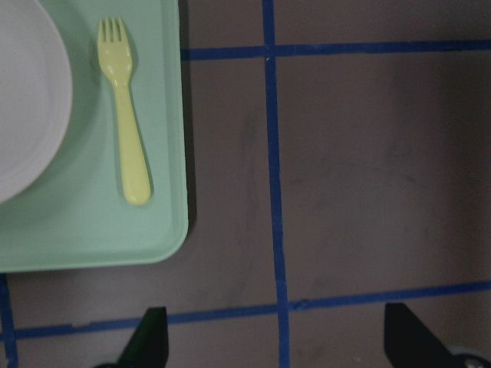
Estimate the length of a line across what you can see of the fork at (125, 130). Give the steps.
Actual size ≈ 15.9 cm
Edge pixels: (109, 18), (137, 204)
Apparent size = √((137 - 109)² + (204 - 18)²) = 188 px
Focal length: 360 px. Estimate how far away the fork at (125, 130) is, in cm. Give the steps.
Distance from the camera = focal length × actual size / apparent size = 360 × 15.9 / 188 = 30.4 cm
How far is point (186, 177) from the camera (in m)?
0.325
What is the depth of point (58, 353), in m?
0.339
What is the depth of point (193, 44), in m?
0.310
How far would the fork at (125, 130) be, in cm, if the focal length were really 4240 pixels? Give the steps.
Distance from the camera = focal length × actual size / apparent size = 4240 × 15.9 / 188 = 358.6 cm
